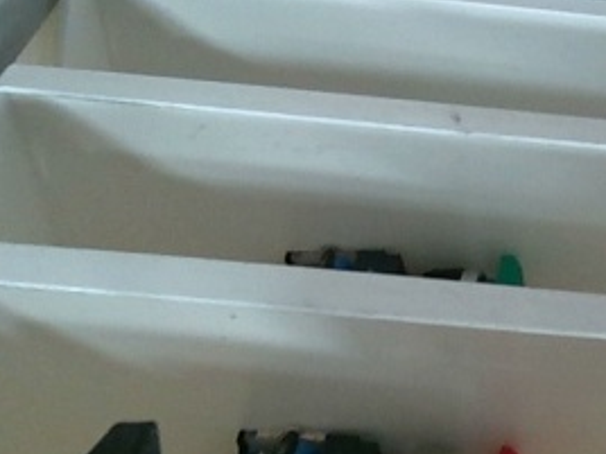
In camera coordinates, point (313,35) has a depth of 30.8cm.
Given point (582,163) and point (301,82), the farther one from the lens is point (301,82).
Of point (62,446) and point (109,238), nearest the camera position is point (62,446).
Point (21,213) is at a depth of 27.7cm.
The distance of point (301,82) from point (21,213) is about 10.5cm.
